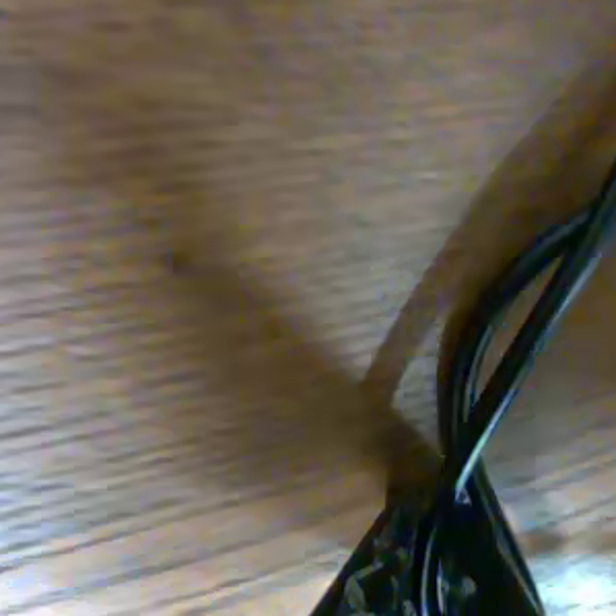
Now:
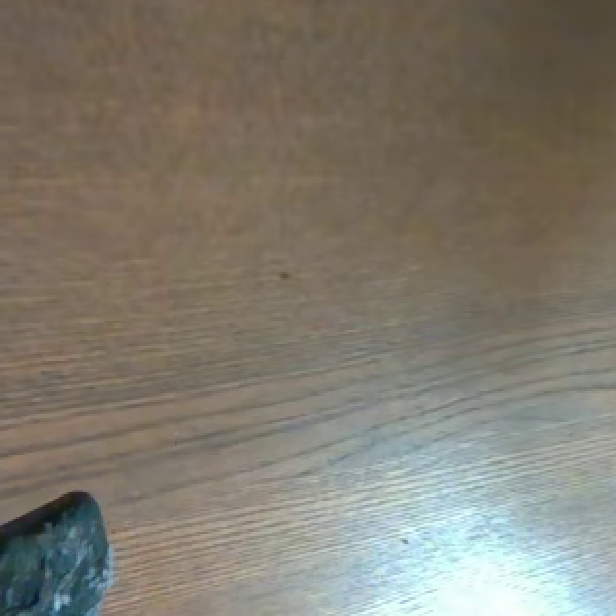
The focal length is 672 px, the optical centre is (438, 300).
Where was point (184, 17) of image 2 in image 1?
out of view
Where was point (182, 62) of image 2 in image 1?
out of view
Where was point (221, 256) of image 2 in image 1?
out of view
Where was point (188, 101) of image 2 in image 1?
out of view
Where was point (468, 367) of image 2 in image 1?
out of view
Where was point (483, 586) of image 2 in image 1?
out of view
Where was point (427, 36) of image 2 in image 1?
out of view
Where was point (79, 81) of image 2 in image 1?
out of view
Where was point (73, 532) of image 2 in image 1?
on the gripper
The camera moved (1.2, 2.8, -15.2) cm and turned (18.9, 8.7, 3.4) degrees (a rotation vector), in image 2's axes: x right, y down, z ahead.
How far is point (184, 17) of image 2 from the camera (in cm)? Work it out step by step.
In image 1: out of view, so can't triangulate
Depth by eye ≈ 19.2 cm
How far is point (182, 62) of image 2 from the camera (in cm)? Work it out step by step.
In image 1: out of view, so can't triangulate
Depth by eye ≈ 19.3 cm
